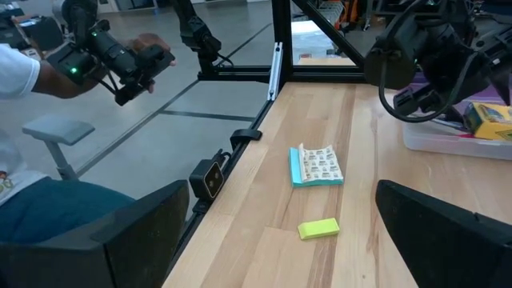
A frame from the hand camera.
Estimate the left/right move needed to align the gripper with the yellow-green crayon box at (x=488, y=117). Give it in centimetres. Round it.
Roughly 34 centimetres to the right.
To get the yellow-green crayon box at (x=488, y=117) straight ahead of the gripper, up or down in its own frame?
It's down.
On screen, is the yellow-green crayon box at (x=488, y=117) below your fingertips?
No.
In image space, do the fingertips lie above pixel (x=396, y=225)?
Yes.
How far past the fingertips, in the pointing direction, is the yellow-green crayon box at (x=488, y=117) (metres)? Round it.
Roughly 0.29 metres ahead of the tips.
